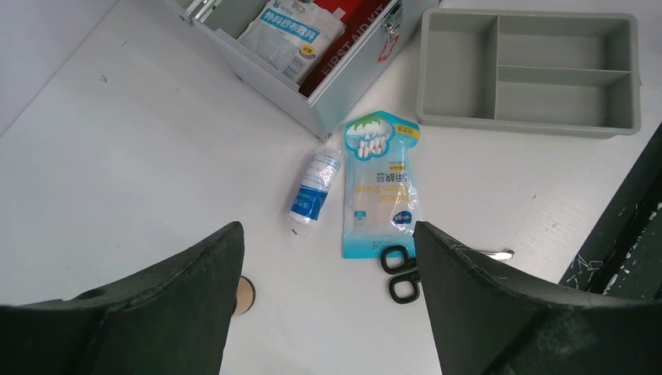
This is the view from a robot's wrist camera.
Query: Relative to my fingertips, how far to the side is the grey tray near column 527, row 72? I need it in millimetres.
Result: 230 right
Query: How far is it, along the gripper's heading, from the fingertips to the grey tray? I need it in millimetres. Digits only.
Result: 271
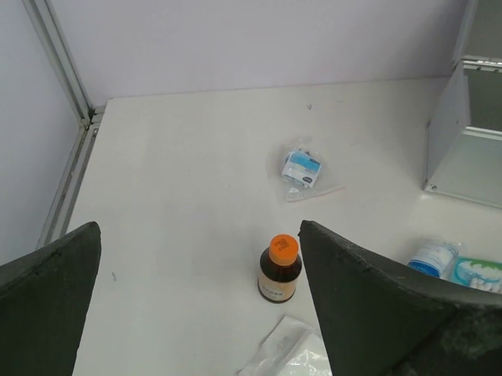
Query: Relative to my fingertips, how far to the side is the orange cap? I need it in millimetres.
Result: 81 right
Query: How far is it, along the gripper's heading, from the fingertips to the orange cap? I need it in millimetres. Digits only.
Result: 86
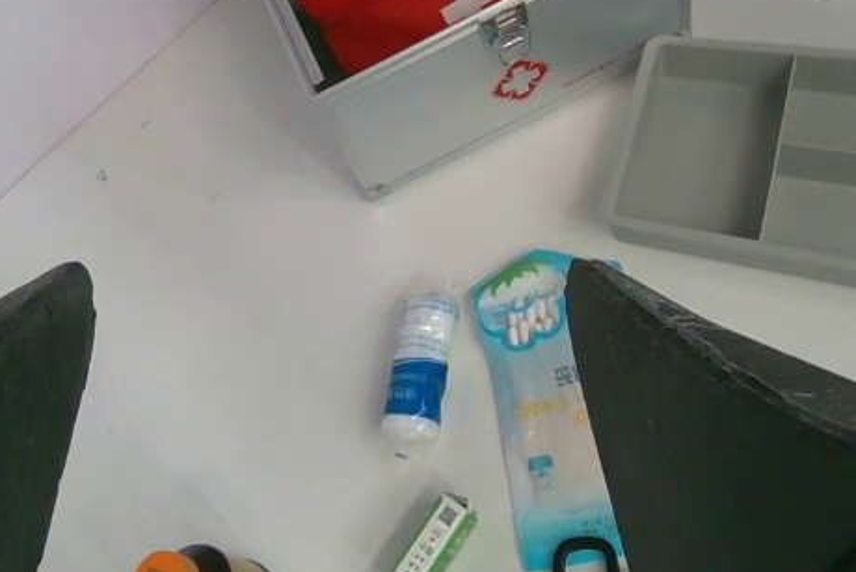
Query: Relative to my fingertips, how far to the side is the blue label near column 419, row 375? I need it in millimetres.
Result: 47 right
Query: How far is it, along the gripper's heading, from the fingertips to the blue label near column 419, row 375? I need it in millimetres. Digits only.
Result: 126
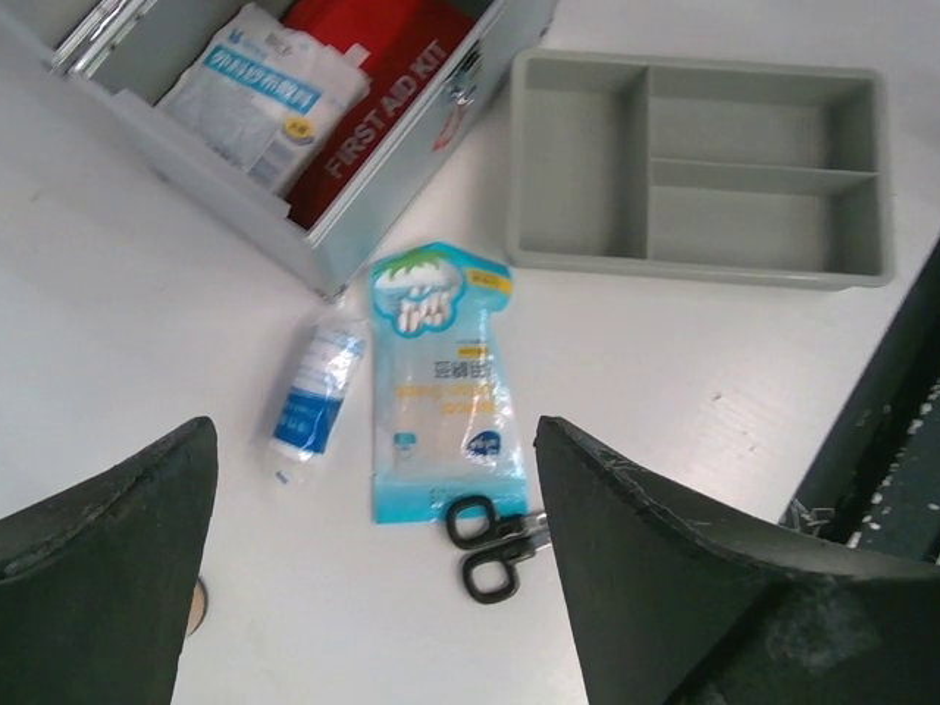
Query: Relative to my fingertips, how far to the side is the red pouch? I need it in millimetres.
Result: 19 right
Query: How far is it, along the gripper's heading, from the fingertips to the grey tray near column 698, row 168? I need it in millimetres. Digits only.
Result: 268
